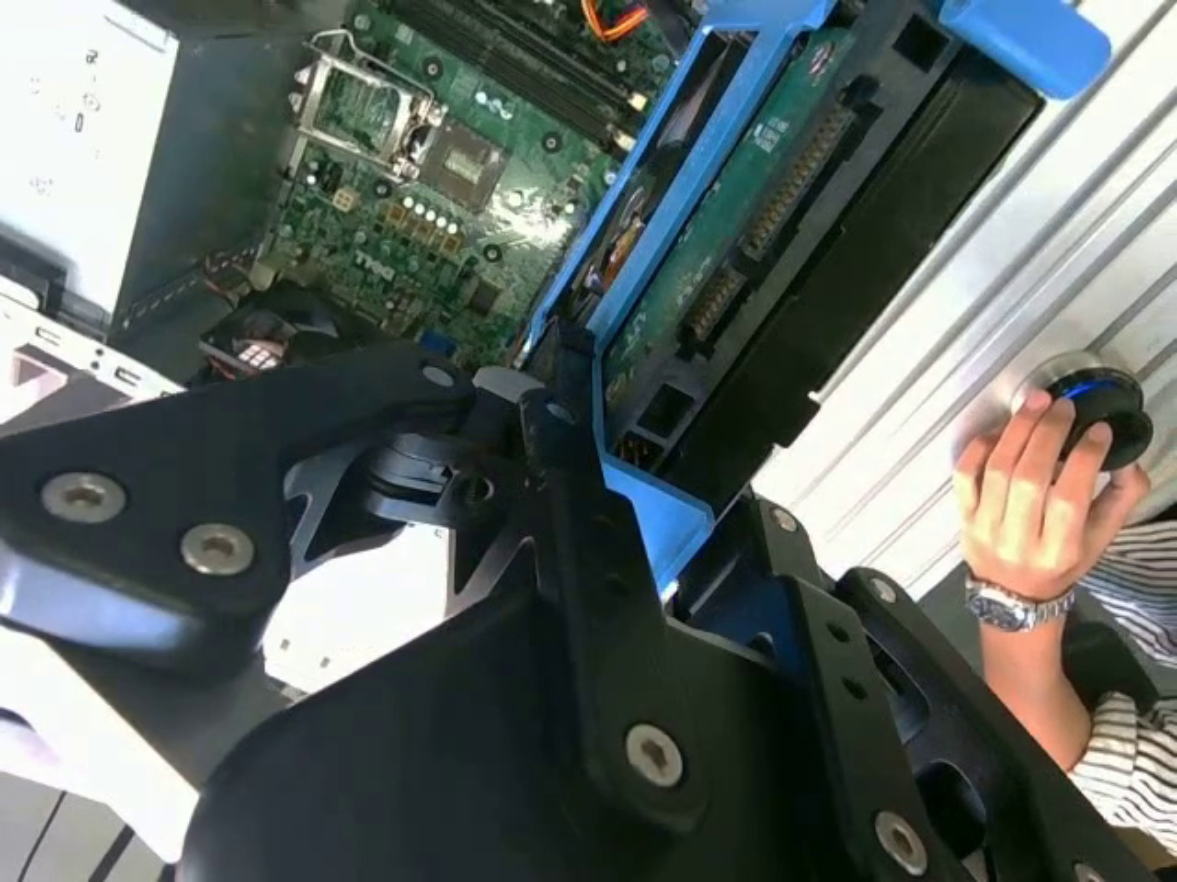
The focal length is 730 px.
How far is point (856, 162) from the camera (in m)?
0.110
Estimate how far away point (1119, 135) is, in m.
0.397
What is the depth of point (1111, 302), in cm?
44.1
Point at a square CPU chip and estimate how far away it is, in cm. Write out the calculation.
Pixel: (464, 166)
Endpoints: (431, 147), (495, 183)
Apparent span = sqrt((495 - 431)^2 + (183 - 147)^2) = 73 px
Real span ≈ 4.1 cm
Distance from the camera = focal length * real span / apparent span = 730 * 4.1 / 73 = 41.0 cm
